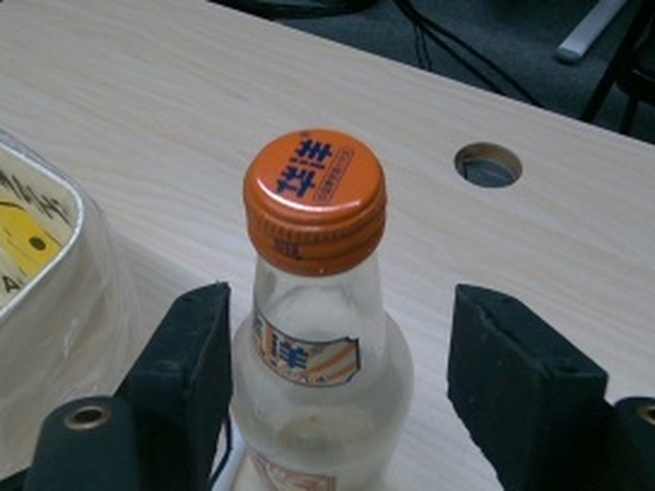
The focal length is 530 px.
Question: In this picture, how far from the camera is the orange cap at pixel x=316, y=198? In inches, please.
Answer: 4 in

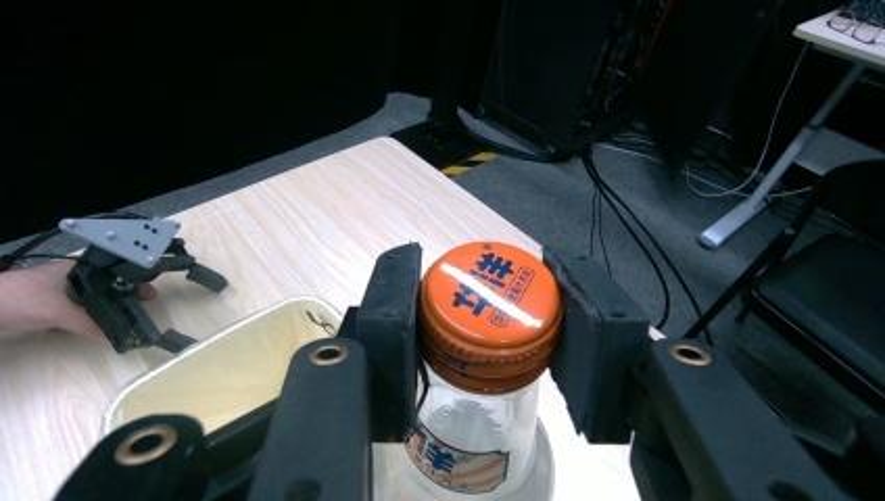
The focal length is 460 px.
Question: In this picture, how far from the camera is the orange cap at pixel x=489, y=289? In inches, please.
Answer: 3 in

